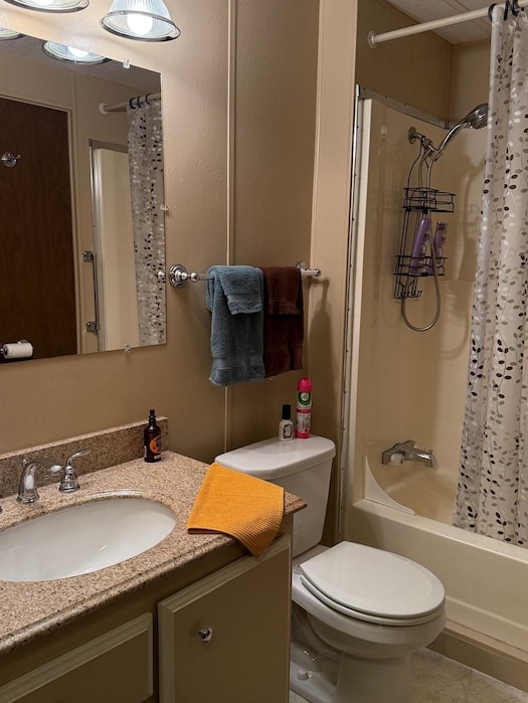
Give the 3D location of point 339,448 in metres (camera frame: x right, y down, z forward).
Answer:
(0.29, 0.38, 2.41)

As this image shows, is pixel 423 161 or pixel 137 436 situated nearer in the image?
pixel 137 436

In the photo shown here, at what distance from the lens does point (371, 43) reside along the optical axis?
2252mm

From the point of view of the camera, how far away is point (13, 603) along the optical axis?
3.47 feet

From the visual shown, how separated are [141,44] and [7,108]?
470 mm

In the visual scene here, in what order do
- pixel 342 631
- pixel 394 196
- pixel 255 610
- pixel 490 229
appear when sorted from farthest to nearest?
1. pixel 394 196
2. pixel 490 229
3. pixel 342 631
4. pixel 255 610

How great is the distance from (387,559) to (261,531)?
71cm

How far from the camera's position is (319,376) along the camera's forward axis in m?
2.42

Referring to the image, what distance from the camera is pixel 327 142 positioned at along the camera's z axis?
7.55 feet

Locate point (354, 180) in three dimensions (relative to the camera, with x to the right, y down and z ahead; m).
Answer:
(0.33, -0.63, 2.27)

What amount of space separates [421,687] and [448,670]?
0.45 ft

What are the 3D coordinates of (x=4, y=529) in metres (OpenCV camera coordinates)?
(-0.57, 0.39, 1.35)

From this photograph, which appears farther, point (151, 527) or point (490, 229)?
point (490, 229)

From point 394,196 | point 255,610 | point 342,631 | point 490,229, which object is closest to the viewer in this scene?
point 255,610

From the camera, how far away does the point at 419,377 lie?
2.86 meters

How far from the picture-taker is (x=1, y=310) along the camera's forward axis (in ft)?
4.86

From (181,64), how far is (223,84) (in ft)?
0.59

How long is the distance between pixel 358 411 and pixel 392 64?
4.45ft

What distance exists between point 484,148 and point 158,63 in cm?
155

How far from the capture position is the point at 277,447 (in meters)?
2.12

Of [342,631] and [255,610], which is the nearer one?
[255,610]

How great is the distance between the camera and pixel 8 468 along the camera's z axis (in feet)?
4.98

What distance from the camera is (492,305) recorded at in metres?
2.08
